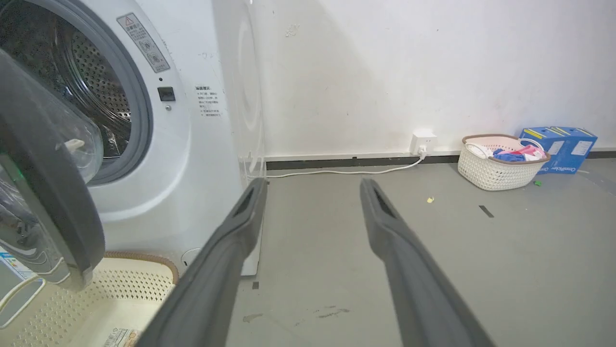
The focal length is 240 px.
<question>What's the camera's distance to the spot at (549, 208)? Give it in cm.</question>
<answer>85.8 cm.</answer>
<question>Checking: how far is the spot at (61, 33) from my camera right now? Give it in cm.</question>
<answer>61.5 cm.</answer>
<question>Need the closer of the spot at (379, 274) and the washing machine at pixel (206, 145) to the camera.</question>
<answer>The washing machine at pixel (206, 145).</answer>
<question>How far is the basket at pixel (145, 277) from where the picture was taken? Give it in cm.</question>
<answer>52.3 cm.</answer>
